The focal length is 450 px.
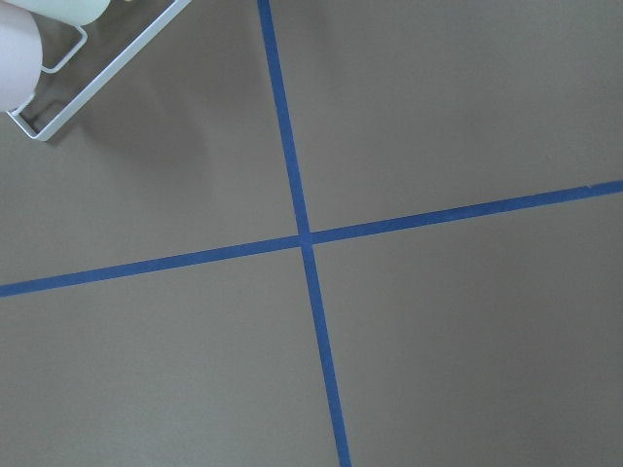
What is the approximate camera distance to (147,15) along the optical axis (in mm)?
370

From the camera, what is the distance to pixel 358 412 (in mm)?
384

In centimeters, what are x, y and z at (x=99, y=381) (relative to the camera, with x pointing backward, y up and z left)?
(-39.3, -12.7, 18.4)

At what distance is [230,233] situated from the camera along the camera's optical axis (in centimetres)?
38.0

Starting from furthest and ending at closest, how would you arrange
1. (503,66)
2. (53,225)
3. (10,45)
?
(53,225)
(503,66)
(10,45)

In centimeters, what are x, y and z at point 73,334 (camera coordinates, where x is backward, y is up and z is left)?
(-39.2, -8.5, 20.6)

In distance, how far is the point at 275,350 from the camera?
0.384 m

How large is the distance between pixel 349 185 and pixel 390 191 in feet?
0.111

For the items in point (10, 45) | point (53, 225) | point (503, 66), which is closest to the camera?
point (10, 45)

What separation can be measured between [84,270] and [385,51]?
31.2 cm

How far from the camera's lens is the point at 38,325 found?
0.393 m

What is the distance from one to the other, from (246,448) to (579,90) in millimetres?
404

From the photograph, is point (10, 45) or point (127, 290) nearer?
point (10, 45)

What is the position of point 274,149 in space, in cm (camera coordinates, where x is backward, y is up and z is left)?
(-37.4, 7.2, 3.0)

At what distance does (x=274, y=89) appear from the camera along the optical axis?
0.371 m

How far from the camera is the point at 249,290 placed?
38.2 centimetres

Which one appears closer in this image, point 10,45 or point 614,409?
point 10,45

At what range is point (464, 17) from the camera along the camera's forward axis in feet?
1.184

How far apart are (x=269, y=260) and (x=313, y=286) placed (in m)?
0.043

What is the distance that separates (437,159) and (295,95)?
127 mm

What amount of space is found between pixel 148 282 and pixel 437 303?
0.800 feet

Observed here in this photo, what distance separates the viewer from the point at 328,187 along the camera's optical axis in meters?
0.374
